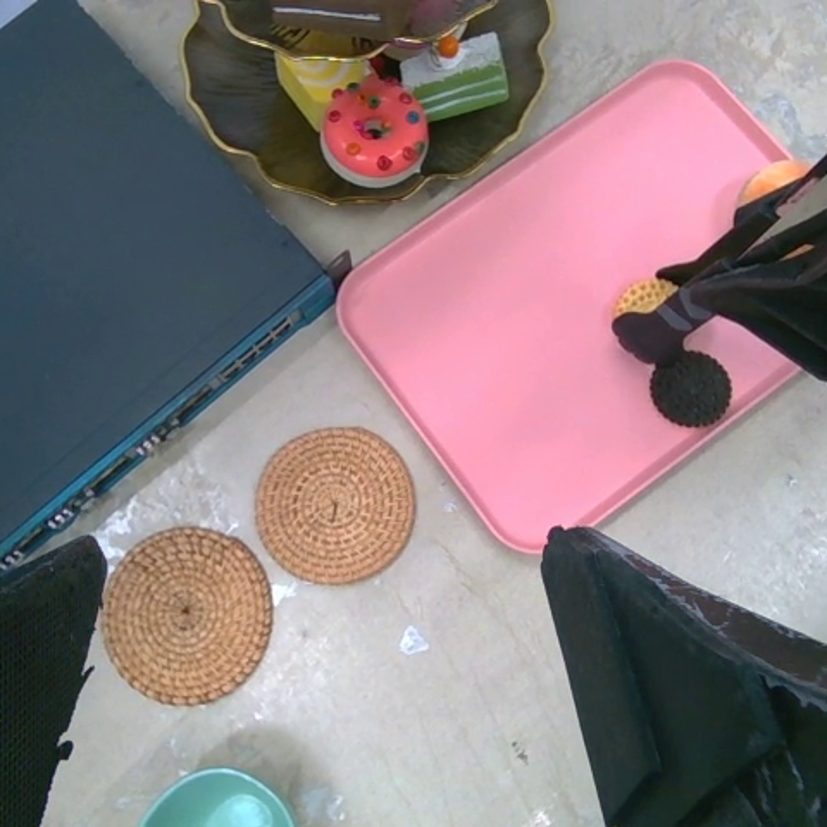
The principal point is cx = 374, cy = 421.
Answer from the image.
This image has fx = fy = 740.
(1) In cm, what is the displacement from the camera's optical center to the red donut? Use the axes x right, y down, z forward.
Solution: [0.1, -18.1, 45.9]
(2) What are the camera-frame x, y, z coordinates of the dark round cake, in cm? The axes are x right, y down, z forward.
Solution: [19.7, -1.9, 46.1]
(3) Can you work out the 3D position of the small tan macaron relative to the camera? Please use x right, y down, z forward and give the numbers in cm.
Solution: [17.0, -7.8, 46.7]
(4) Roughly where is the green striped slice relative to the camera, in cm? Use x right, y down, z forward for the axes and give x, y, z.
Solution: [5.3, -21.3, 47.1]
